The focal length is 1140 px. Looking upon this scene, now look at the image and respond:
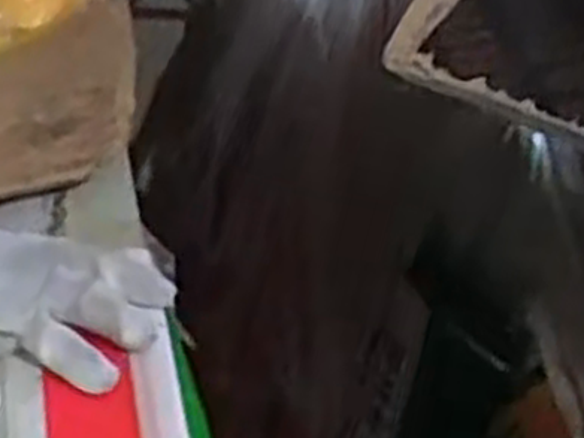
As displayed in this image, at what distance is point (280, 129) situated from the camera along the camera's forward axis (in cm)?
107.4

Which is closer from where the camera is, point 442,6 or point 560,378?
point 442,6

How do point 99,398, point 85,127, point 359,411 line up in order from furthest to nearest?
point 359,411 → point 85,127 → point 99,398

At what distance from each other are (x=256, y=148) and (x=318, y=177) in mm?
70

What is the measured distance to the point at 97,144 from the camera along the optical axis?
0.73 meters

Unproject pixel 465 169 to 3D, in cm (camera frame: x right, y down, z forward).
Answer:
(15.5, -4.4, 102.6)

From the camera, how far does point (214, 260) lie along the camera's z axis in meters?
1.26

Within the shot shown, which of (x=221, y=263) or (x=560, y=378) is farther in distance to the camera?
(x=221, y=263)

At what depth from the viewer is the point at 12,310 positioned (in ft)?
2.08

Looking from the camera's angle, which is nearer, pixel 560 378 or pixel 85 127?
pixel 85 127

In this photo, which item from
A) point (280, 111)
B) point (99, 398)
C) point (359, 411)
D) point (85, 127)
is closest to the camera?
point (99, 398)

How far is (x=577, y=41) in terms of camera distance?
74.5 cm

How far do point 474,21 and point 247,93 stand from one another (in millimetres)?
361

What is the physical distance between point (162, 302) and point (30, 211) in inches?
4.66

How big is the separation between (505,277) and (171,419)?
466 mm

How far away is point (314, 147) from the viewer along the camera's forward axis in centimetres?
106.8

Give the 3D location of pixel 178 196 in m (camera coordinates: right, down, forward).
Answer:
(-0.121, -0.024, 1.212)

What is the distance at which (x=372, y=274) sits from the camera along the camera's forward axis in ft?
3.69

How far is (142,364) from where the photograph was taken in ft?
1.99

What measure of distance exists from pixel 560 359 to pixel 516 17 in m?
0.27

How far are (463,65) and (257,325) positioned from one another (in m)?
0.67

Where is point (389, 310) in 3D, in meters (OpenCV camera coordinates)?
(0.096, 0.091, 1.137)

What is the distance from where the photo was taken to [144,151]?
3.868 feet
